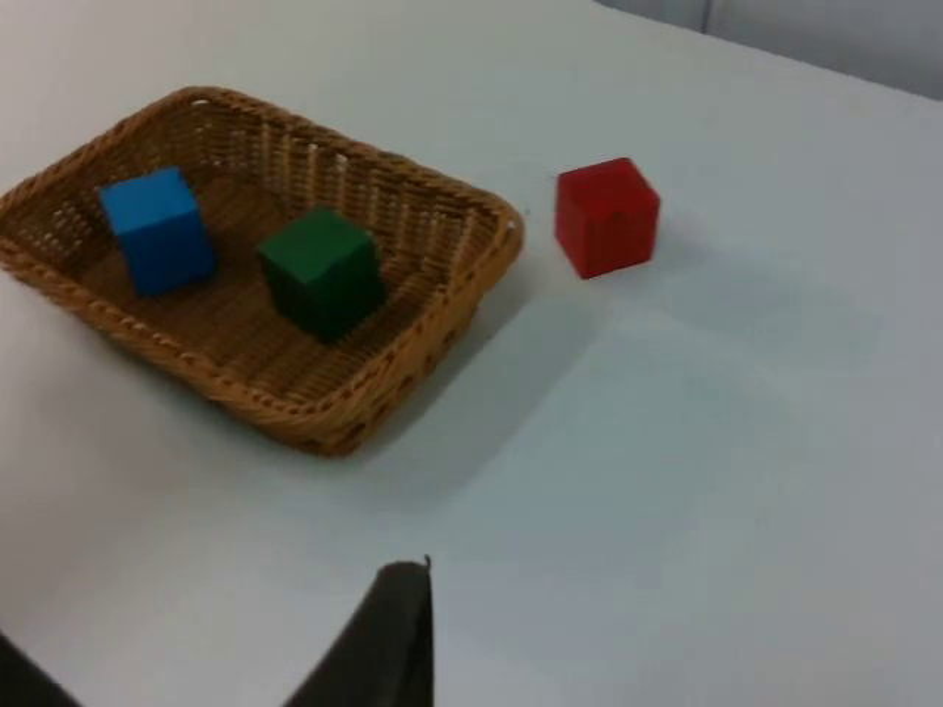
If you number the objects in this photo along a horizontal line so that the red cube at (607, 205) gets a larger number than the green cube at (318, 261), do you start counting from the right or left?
Left.
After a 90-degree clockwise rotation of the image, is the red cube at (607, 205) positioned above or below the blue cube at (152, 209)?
Below.
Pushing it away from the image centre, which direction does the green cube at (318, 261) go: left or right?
Left.
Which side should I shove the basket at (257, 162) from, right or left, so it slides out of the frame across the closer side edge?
Right.
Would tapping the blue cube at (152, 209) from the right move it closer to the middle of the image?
No.
